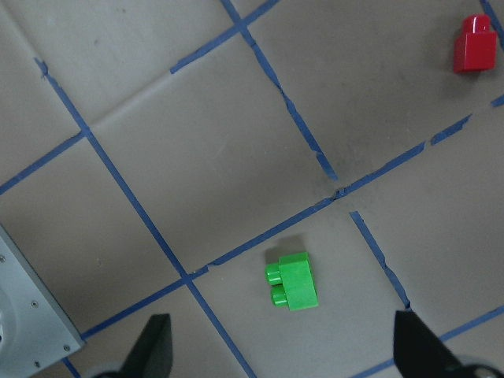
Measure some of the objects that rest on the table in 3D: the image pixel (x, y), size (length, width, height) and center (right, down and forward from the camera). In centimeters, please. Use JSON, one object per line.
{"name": "green toy block", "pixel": [290, 279], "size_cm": [6.7, 5.7, 3.3], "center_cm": [5.0, 11.6, 46.8]}

